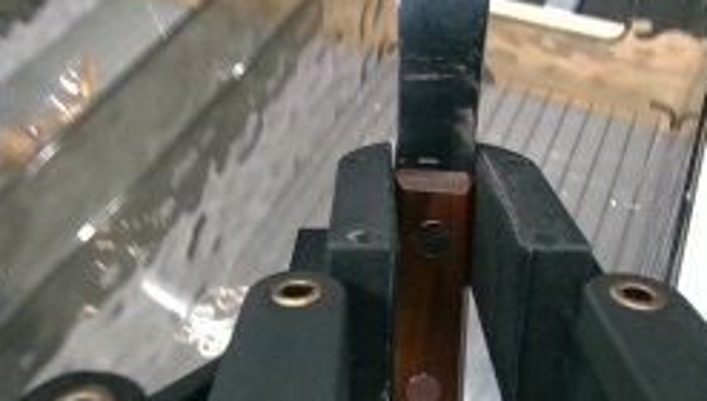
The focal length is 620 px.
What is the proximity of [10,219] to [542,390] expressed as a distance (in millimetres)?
180

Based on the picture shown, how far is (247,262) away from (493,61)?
156 mm

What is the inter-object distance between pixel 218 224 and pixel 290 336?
0.183m

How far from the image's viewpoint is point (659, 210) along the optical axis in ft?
0.779

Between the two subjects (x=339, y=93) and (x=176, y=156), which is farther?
(x=339, y=93)

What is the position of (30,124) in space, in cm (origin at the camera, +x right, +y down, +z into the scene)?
(-16.7, -4.0, 32.1)

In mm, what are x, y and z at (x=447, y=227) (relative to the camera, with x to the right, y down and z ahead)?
(14, 4, 94)

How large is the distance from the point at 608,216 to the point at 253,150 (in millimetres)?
147

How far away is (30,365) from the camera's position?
0.178m

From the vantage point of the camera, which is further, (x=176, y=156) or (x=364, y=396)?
(x=176, y=156)

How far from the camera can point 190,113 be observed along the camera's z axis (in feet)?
0.859

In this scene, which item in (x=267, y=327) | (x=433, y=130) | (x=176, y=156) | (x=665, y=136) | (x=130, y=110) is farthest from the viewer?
(x=665, y=136)

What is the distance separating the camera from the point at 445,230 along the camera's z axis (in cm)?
9.4

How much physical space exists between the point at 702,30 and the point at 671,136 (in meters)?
0.050

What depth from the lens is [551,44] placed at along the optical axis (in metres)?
0.290

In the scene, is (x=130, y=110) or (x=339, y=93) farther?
(x=339, y=93)

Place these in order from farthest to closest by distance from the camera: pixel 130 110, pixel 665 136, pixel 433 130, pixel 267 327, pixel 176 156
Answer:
1. pixel 665 136
2. pixel 130 110
3. pixel 176 156
4. pixel 433 130
5. pixel 267 327

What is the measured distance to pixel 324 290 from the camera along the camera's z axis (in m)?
0.072

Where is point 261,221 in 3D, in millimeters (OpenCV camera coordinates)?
(-39, 9, 269)

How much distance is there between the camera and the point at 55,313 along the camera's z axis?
0.179m

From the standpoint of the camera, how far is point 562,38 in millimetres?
287

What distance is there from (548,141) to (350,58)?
0.100 m

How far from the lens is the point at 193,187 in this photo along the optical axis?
0.218 meters
